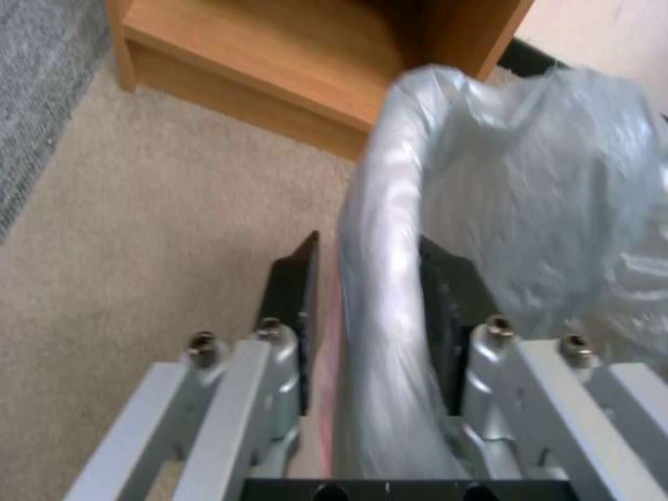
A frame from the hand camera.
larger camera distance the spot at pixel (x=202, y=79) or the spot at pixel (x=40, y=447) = The spot at pixel (x=202, y=79).
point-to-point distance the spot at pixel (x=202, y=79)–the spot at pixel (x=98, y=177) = 5.4 inches.
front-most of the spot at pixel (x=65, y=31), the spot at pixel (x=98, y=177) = The spot at pixel (x=98, y=177).
